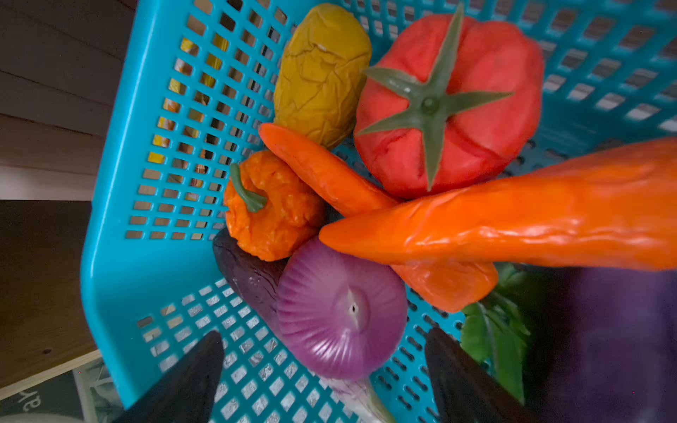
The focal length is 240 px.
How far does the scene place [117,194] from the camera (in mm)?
146

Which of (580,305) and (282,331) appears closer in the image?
(580,305)

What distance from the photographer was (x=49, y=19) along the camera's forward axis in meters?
0.291

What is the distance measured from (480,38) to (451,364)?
10.5 cm

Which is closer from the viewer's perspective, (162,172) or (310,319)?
(310,319)

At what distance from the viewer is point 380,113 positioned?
0.099m

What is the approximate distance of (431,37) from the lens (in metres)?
0.090

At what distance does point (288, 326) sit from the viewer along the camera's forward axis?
0.414ft

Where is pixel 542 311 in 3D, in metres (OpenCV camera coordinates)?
(0.099, 0.043, 0.106)

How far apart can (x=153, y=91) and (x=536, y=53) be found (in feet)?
0.576

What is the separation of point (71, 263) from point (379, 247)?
352 millimetres

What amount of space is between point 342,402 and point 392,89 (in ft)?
0.565

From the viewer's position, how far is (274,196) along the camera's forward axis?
142 millimetres

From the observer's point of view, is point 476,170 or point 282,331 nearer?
point 476,170

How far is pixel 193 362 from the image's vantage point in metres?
0.075

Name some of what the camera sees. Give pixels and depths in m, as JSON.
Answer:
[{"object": "purple onion", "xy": [340, 311], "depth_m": 0.118}, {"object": "tomato", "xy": [450, 106], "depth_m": 0.085}]

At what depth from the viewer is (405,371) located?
6.03 inches

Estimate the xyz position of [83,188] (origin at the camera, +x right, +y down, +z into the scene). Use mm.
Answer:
(-402, -30, 400)
